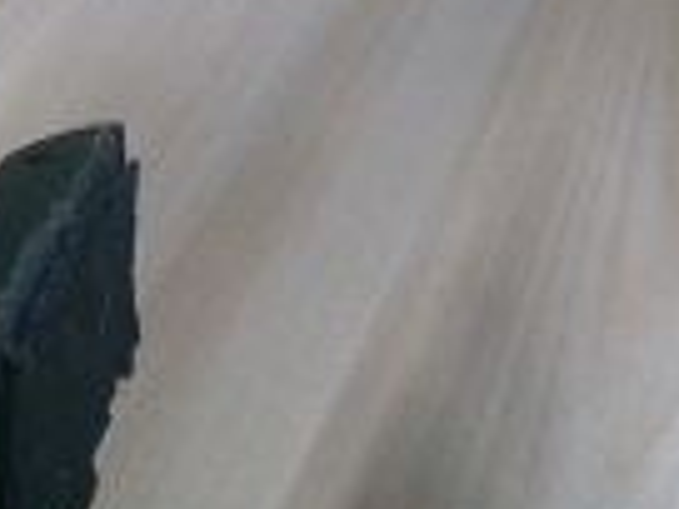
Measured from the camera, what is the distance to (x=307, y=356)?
156 mm

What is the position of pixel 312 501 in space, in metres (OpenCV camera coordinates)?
(-0.004, 0.032, 0.147)

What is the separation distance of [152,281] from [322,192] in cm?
2.9

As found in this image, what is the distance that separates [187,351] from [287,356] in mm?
14

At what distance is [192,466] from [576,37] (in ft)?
0.32

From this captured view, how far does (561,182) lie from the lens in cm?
17.2

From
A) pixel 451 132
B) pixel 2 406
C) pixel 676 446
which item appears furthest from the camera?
pixel 451 132

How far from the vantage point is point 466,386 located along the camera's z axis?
15.6 cm

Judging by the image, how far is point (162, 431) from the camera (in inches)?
5.91

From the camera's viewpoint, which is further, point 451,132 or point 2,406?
point 451,132

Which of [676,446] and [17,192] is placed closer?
[17,192]

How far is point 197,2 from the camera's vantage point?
0.604 ft

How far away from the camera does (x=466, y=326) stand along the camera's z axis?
16.0cm

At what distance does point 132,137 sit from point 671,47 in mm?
94

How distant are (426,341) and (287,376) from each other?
0.068ft

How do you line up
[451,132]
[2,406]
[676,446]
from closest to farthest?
[2,406], [676,446], [451,132]

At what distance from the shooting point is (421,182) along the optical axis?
0.559 feet

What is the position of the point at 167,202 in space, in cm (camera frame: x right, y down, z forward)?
(-2.6, -0.8, 16.6)

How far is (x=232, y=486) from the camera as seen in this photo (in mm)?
148

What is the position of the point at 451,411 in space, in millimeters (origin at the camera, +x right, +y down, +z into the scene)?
(16, 22, 154)

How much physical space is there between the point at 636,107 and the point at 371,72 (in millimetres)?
45

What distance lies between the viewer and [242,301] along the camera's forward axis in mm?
160

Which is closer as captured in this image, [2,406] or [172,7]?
[2,406]
